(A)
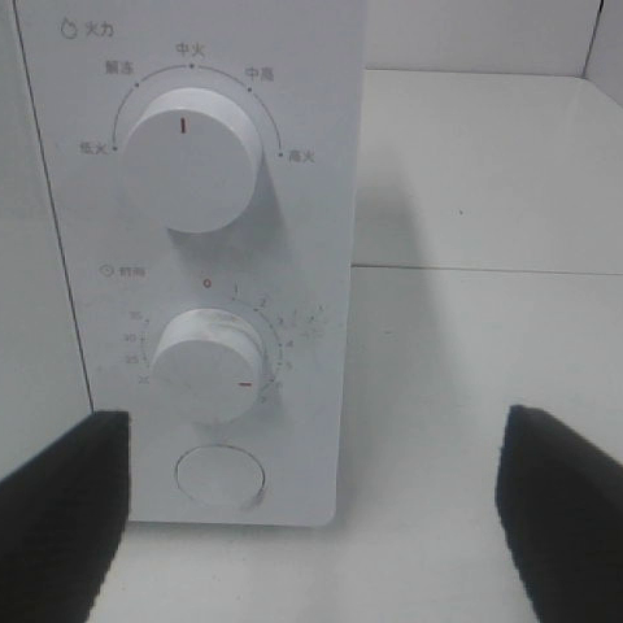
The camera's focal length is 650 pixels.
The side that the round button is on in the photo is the left.
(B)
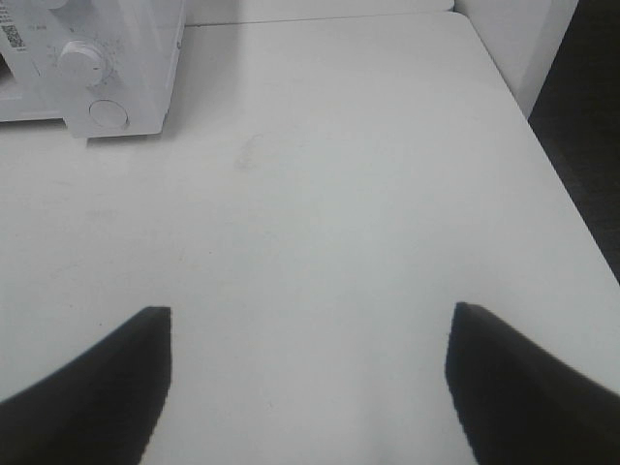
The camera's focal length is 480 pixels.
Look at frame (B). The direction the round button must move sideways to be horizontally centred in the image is right.
